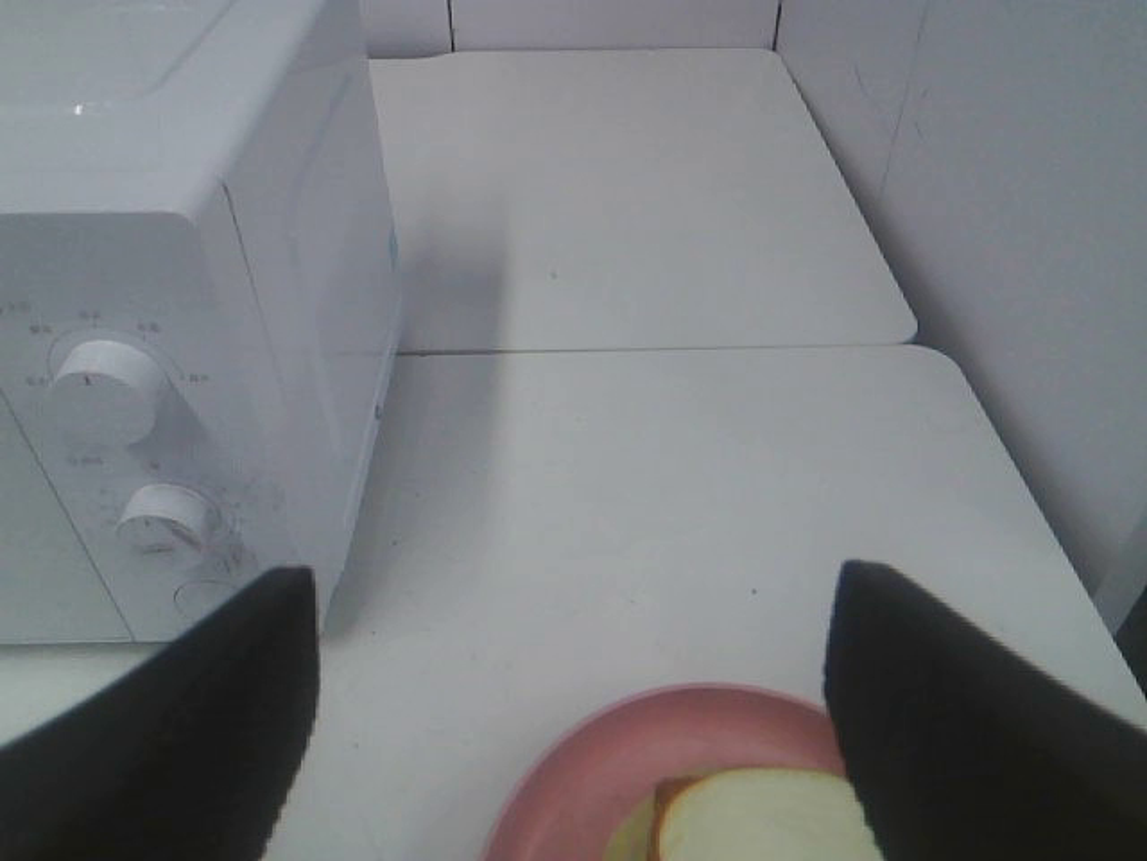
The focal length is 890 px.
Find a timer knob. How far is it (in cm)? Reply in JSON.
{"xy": [110, 390], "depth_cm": 32.2}
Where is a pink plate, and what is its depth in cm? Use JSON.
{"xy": [664, 734], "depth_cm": 40.6}
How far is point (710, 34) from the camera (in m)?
1.090
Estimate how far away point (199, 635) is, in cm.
9.6
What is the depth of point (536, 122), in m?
0.937
